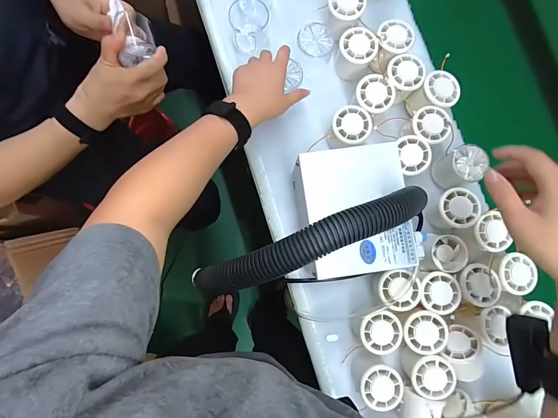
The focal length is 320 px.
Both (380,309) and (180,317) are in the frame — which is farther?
(180,317)

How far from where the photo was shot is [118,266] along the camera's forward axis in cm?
21.0

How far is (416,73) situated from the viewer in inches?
18.23

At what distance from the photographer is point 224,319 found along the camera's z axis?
47.04 inches

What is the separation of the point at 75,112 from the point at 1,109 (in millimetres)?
148

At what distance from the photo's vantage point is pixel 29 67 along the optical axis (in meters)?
0.484

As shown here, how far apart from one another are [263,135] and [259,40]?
0.504 ft

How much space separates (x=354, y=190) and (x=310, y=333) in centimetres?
23.5

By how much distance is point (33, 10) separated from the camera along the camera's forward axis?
1.558ft

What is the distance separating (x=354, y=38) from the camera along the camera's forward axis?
1.532ft

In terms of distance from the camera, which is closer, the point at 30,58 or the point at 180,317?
the point at 30,58

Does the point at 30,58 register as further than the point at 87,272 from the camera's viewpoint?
Yes

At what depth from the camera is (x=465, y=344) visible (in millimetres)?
422

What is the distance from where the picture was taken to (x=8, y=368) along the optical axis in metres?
0.136

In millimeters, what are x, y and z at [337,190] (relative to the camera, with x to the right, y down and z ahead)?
(71, -23, 388)

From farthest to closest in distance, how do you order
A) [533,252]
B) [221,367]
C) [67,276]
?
[533,252] > [221,367] > [67,276]

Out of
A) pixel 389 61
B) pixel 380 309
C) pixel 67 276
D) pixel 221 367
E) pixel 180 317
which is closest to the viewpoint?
pixel 67 276

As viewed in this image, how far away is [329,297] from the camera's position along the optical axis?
475mm

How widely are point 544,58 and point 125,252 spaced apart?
0.719m

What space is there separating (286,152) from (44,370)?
403 mm

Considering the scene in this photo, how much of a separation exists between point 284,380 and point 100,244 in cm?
16.8

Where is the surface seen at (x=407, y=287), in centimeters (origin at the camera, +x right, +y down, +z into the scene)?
(17.1, 10.4, 42.1)

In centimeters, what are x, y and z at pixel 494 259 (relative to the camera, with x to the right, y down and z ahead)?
(30.3, 7.1, 44.6)
